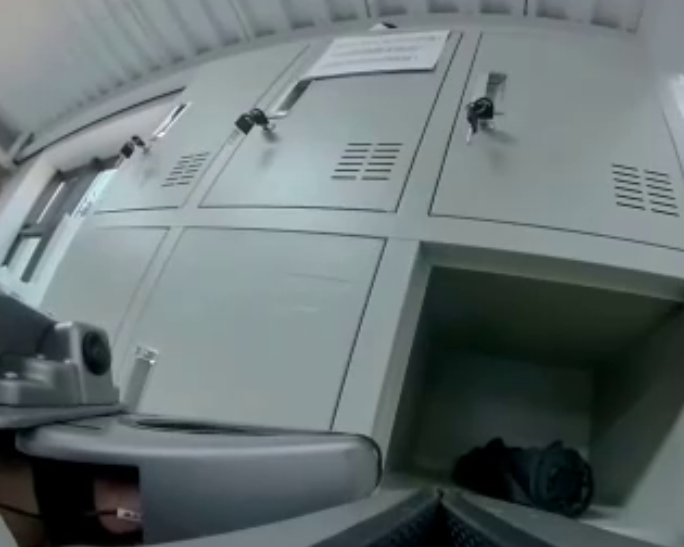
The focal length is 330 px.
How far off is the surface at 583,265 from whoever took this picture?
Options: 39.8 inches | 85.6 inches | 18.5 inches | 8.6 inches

8.6 inches

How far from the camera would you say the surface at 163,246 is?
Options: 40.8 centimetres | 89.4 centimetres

40.8 centimetres

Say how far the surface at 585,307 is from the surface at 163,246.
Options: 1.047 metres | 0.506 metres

0.506 metres

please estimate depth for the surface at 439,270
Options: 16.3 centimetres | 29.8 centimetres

29.8 centimetres

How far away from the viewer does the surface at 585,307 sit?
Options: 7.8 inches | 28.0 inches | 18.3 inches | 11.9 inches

11.9 inches

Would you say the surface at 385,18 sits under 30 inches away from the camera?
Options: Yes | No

No

